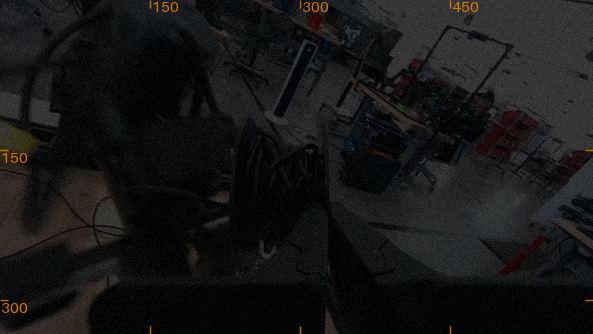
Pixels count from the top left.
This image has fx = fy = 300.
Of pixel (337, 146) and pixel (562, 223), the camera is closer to pixel (562, 223).
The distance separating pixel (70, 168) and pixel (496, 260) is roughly 3.56 m.
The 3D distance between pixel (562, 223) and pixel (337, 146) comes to 2.16 m.
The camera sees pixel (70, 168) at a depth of 0.45 m.
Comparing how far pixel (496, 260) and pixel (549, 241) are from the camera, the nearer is pixel (549, 241).
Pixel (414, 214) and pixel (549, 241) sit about 1.09 m from each other.
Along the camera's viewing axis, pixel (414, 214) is 3.00 m out.
